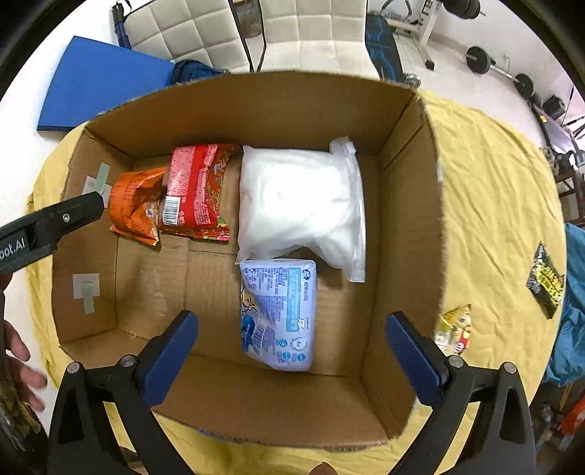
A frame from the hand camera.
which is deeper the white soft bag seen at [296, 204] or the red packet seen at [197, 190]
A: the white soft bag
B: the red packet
B: the red packet
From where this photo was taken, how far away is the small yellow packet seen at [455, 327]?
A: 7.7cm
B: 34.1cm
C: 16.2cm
C: 16.2cm
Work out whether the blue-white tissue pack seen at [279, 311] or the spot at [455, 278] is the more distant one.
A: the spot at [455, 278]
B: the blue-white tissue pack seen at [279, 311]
A: the spot at [455, 278]
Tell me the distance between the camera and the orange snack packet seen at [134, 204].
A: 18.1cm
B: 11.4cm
A: 18.1cm
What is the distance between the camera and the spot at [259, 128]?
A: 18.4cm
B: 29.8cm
A: 18.4cm
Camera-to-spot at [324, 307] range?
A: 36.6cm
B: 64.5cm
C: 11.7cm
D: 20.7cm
D: 20.7cm
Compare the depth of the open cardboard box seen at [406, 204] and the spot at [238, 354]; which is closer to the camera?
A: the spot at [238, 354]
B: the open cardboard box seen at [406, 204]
B: the open cardboard box seen at [406, 204]
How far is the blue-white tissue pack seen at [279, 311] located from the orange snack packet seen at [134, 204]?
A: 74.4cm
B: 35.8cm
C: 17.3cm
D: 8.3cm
C: 17.3cm
